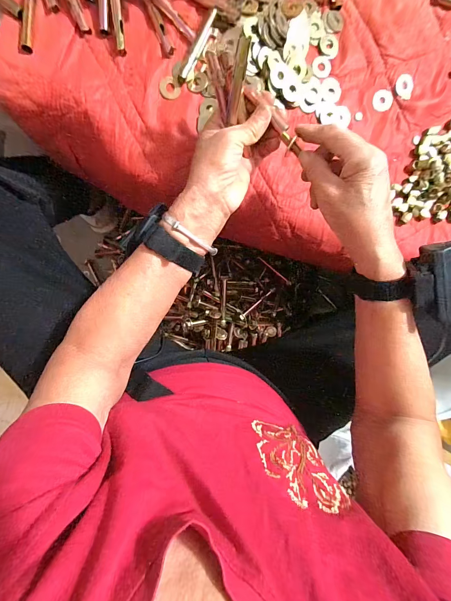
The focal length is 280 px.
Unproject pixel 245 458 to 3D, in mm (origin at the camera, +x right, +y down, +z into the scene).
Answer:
(18, 138, 247)

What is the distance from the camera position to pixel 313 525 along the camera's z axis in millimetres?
213

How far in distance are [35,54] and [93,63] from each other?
6.0cm

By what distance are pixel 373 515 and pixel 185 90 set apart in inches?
19.32

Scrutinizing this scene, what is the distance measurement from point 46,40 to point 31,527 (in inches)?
17.97

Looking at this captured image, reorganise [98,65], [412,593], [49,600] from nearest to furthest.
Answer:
[49,600], [412,593], [98,65]

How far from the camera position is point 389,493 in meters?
0.256

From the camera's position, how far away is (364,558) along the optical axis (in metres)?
0.192

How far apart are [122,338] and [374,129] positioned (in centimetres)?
40.6

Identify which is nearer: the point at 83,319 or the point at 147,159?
the point at 83,319

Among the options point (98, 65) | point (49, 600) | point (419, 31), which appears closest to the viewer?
point (49, 600)

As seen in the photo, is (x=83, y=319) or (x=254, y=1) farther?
(x=254, y=1)

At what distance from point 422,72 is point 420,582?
1.736ft

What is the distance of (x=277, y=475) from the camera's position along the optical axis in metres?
0.240

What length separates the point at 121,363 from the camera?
0.968 ft

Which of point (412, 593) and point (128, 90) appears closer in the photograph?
point (412, 593)

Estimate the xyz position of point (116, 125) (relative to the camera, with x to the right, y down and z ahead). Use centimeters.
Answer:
(-12.8, -20.5, 33.2)

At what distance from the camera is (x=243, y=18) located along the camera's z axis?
1.087ft

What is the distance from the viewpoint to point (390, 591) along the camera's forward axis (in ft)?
0.577

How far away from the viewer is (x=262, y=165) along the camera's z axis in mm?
360

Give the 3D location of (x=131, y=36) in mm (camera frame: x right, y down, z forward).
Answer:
(-110, -308, 332)

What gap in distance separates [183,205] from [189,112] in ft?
0.486

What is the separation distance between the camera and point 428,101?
0.374 meters
